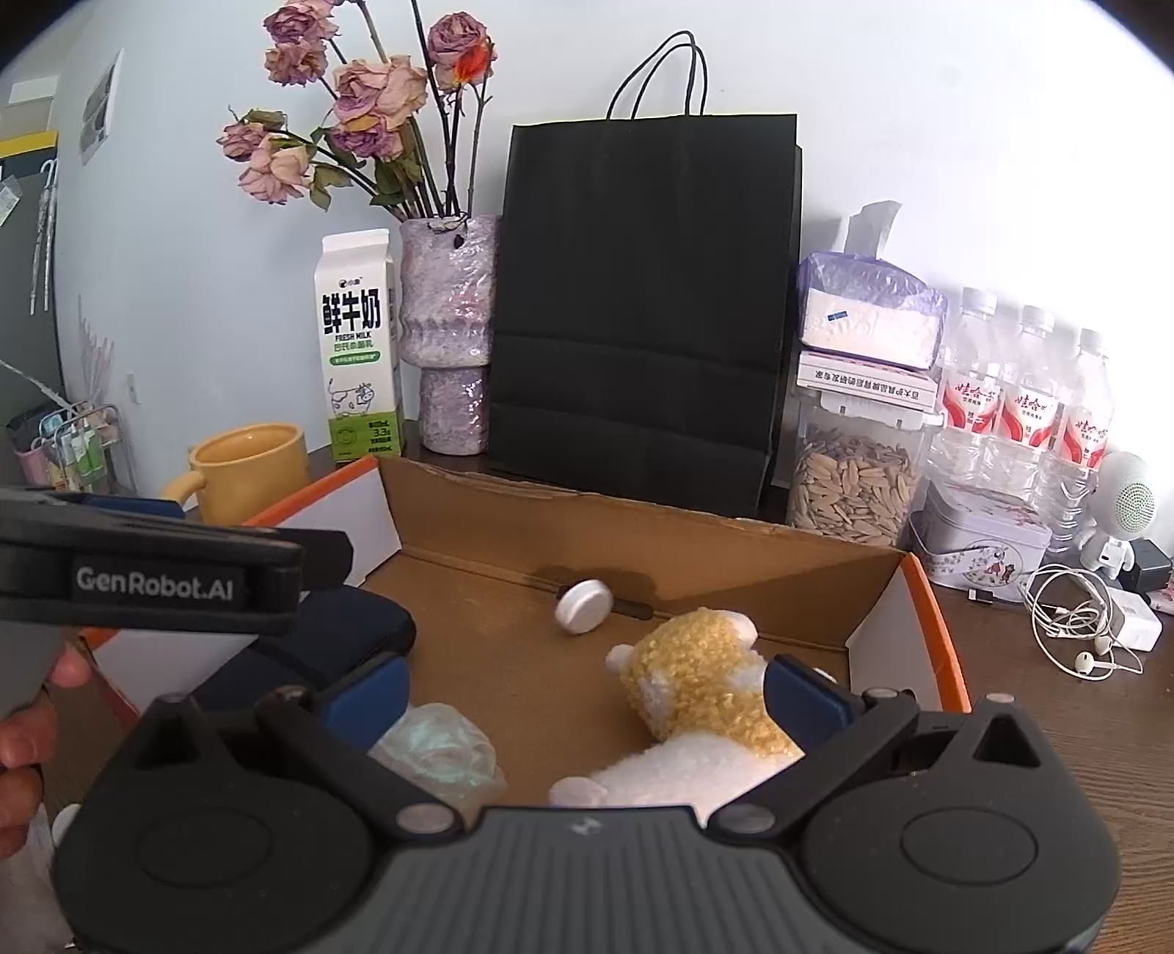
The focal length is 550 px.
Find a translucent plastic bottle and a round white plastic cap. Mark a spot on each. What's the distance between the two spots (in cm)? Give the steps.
Translucent plastic bottle: at (972, 362), depth ≈ 36.4 cm
Round white plastic cap: at (585, 604), depth ≈ 28.9 cm
Offset in the image plane ≈ 37.5 cm
Depth offset = 36.4 − 28.9 = 7.5 cm
Total distance = √(offset in the image plane² + depth offset²) = √(37.5² + 7.5²) = 38.2 cm
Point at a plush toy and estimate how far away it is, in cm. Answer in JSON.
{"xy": [690, 677], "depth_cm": 19.9}
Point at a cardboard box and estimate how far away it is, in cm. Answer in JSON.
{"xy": [478, 571], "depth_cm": 34.1}
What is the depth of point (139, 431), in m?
1.16
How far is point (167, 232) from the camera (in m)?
0.80
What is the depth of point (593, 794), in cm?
15.3
